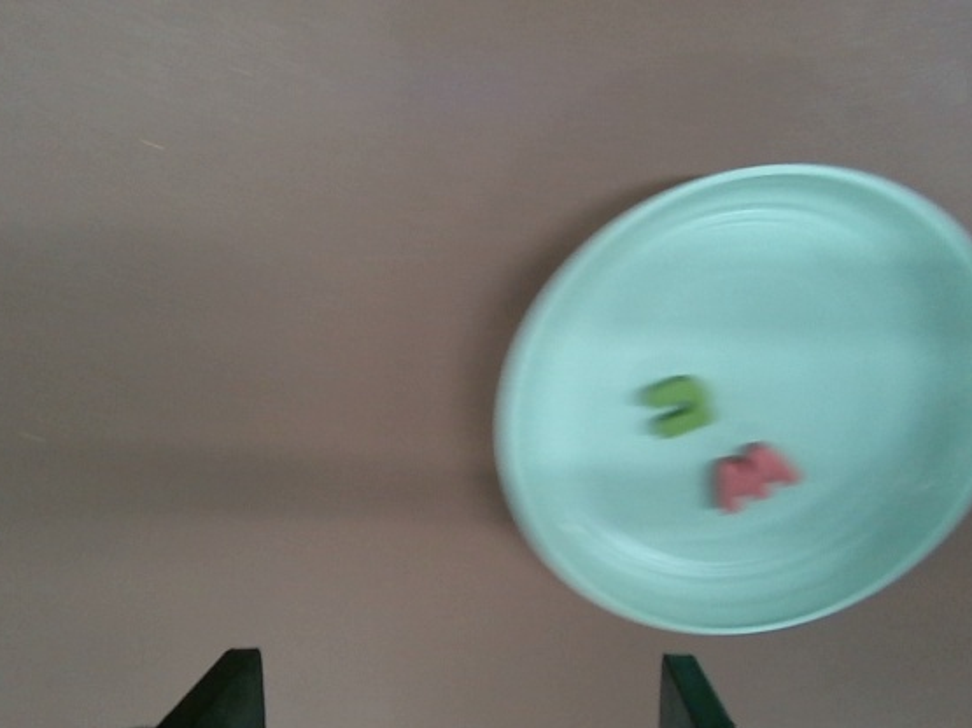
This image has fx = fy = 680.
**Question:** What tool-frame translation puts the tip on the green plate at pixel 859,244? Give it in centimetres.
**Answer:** right: 14.3 / up: 11.6 / forward: 10.3

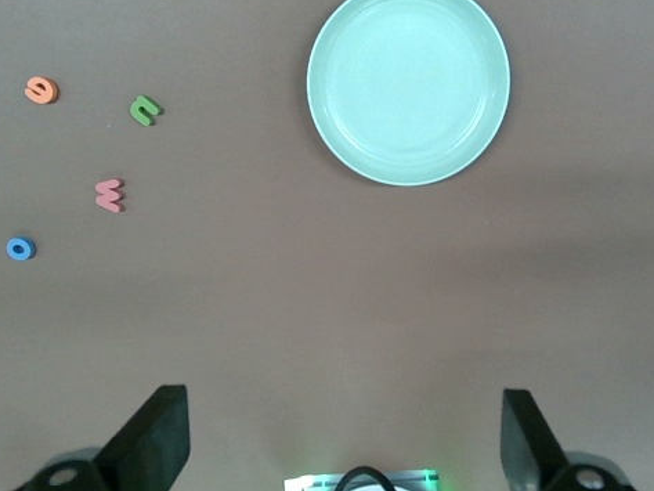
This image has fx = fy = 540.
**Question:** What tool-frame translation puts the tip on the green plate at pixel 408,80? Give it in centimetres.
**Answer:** right: 3.8 / up: 14.2 / forward: 39.3

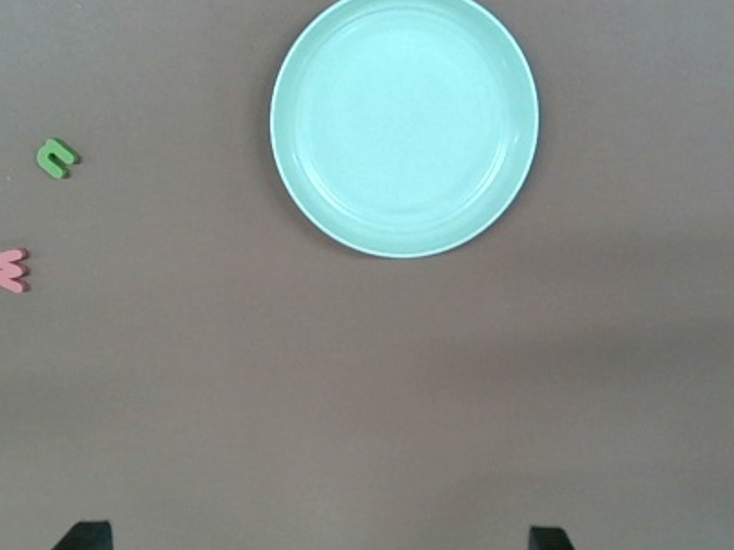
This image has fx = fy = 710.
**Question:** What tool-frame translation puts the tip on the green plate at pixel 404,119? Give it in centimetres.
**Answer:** right: 3.8 / up: 14.2 / forward: 39.2

